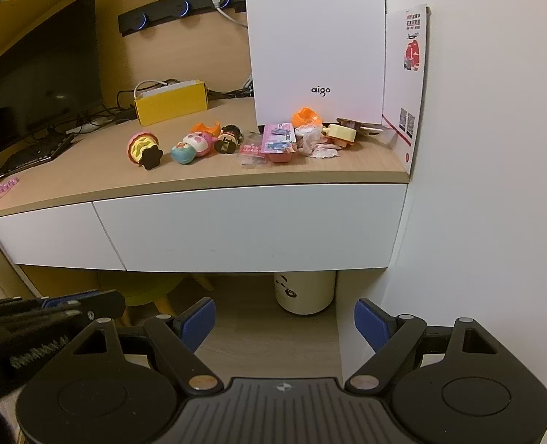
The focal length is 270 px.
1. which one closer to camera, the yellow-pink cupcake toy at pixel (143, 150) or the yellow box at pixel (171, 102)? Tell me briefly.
The yellow-pink cupcake toy, by the look of it.
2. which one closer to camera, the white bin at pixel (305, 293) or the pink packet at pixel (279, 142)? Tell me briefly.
The pink packet, by the look of it.
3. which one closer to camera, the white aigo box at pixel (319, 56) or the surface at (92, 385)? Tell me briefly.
The surface at (92, 385), by the look of it.
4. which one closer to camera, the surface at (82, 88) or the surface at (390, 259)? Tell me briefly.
The surface at (390, 259), by the look of it.
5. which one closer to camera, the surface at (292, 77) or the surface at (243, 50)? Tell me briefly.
The surface at (292, 77), by the look of it.
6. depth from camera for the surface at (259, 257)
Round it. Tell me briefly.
40 centimeters.
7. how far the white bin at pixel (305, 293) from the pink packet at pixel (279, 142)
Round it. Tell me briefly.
Close to 73 centimeters.
